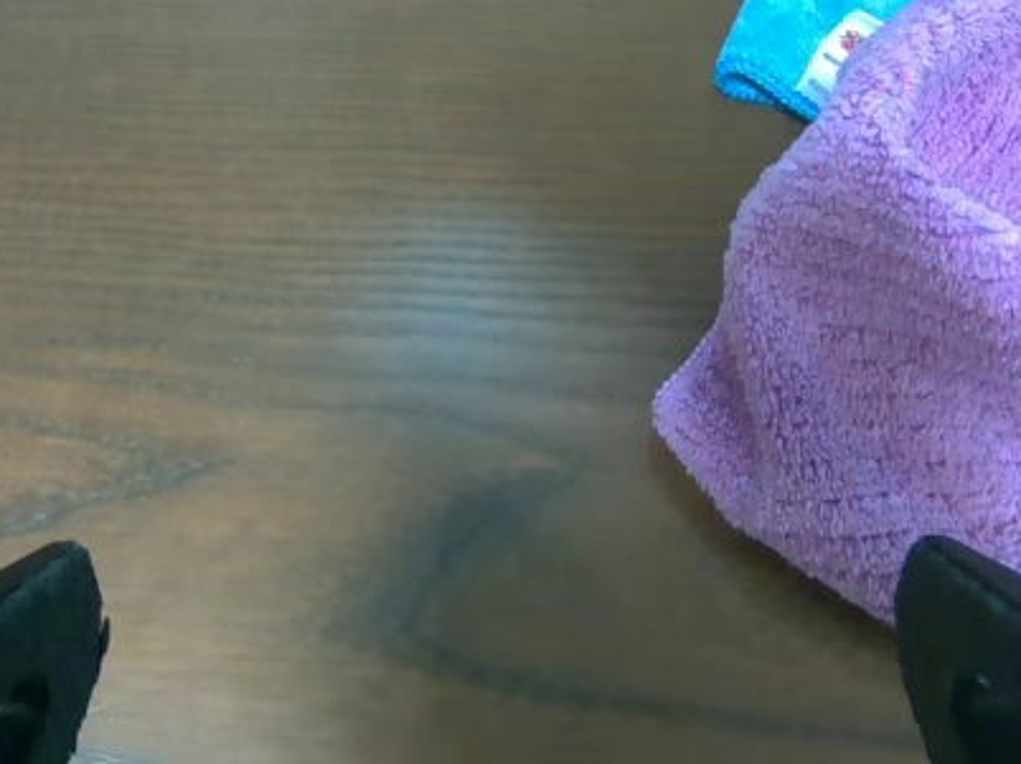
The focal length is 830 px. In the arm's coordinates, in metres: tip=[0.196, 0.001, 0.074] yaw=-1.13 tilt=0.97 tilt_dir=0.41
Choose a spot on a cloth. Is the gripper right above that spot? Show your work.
Cloth: at (991, 371)
Going straight down, the gripper lands at: (468, 688)
Error right in the image ≈ 0.107 m
Error up in the image ≈ 0.057 m
Image right, in the arm's axes = (cos(yaw), sin(yaw)) = (cos(-1.13), sin(-1.13)) = (0.427, -0.904)
Image up, in the arm's axes = (-sin(yaw), cos(yaw)) = (0.904, 0.427)
Move = error right · image right + error up · image up = 0.107 · (0.427, -0.904) + 0.057 · (0.904, 0.427) = (0.097, -0.072) m
Target = tip + move = (0.196, 0.001) + (0.097, -0.072) = (0.293, -0.071) m
Distance to move = √(0.097² + (-0.072)²) = 0.121 m
Lined up (within 0.02 m)? 0.121 ≥ 0.02, so no
